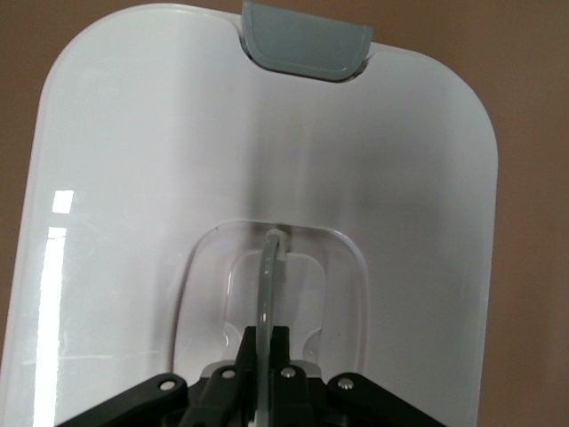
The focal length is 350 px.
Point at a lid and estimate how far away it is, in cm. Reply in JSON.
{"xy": [160, 142], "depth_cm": 17.9}
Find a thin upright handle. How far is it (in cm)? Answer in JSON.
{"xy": [269, 277], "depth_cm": 16.9}
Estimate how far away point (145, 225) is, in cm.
17.8
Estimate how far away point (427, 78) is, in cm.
19.9
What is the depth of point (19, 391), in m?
0.155
